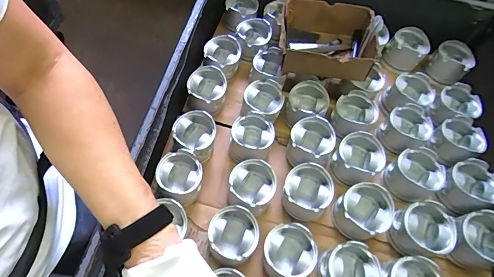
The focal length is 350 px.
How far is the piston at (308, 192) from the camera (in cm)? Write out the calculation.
Edge pixels: (307, 162), (307, 222)
True span ≈ 12.2 cm
Span in the image = 222 - 162 = 60 px
Depth = focal length * true span / span in the image = 350 * 12.2 / 60 = 71.2 cm
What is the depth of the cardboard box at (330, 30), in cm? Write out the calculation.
Edge pixels: (279, 40), (376, 40)
True span ≈ 23.5 cm
Span in the image = 376 - 279 = 97 px
Depth = focal length * true span / span in the image = 350 * 23.5 / 97 = 84.8 cm
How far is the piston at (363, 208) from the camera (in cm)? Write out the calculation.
Edge pixels: (332, 211), (395, 211)
True span ≈ 12.4 cm
Span in the image = 395 - 332 = 63 px
Depth = focal length * true span / span in the image = 350 * 12.4 / 63 = 68.9 cm
